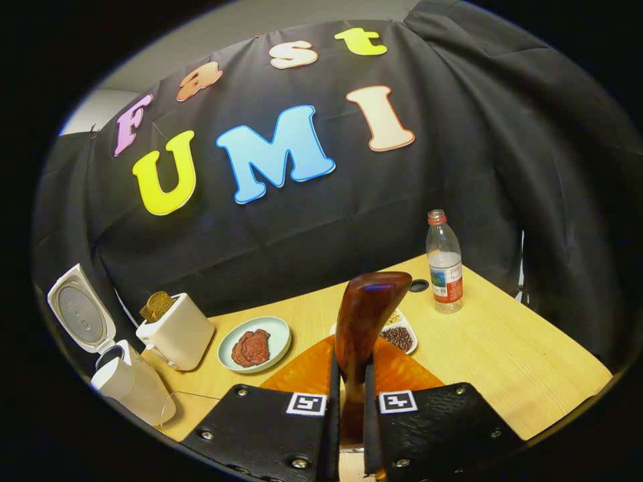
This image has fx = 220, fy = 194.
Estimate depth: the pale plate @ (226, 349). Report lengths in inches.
18
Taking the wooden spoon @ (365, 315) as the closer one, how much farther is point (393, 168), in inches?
22
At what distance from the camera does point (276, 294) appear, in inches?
31
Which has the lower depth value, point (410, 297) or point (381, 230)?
point (410, 297)
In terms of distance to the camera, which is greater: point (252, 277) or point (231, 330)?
point (252, 277)
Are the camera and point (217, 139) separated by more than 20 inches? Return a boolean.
True
